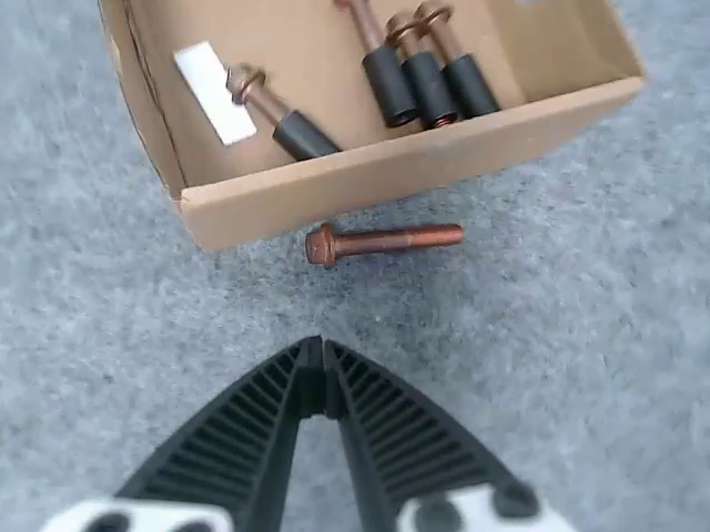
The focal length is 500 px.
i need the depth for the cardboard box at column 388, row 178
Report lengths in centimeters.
Around 20.2 centimeters.
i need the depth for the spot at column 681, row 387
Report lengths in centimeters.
Around 25.4 centimeters.
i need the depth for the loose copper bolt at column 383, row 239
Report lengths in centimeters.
Around 22.9 centimeters.
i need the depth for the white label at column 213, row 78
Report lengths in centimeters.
Around 23.7 centimeters.
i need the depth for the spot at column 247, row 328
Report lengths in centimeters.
Around 22.0 centimeters.
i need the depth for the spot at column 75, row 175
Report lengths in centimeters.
Around 21.9 centimeters.
